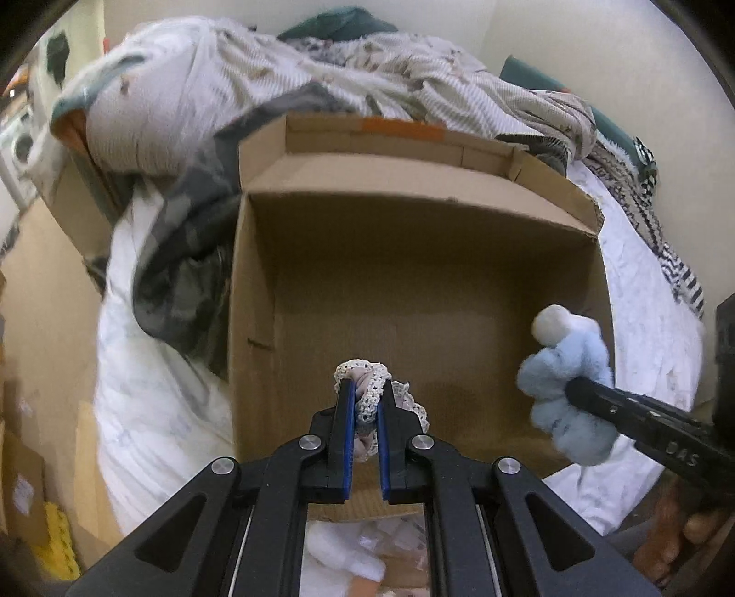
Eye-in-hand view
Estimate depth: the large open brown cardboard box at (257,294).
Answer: 178 millimeters.
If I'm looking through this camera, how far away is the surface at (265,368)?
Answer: 197 millimeters.
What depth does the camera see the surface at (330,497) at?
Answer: 63 millimeters.
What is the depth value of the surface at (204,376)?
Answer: 224 millimeters.
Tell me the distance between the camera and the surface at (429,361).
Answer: 245 millimeters.
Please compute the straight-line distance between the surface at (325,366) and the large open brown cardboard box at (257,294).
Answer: 87 millimeters.
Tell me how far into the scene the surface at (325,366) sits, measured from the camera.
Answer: 232 millimeters.
